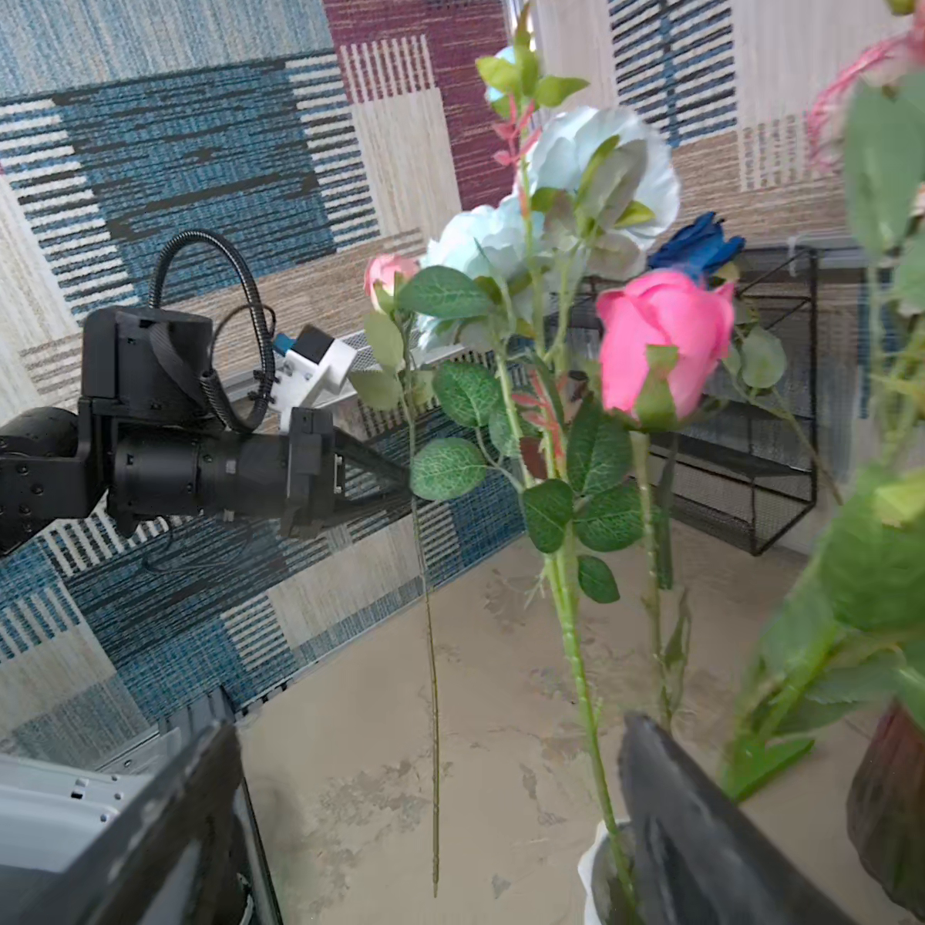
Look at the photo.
From the gripper, is the long stem at (640,438) toward the right or left edge of the image?
Options: left | right
Answer: right
Looking through the camera, how would the long stem at (640,438) have to move, left/right, up/down and forward/back, to end up at the short pink tulip at (661,313)?
Options: 0.001 m right, then 0.044 m up, then 0.016 m back | 0.001 m right, then 0.044 m down, then 0.016 m back
Answer: 0.001 m right, then 0.044 m up, then 0.016 m back
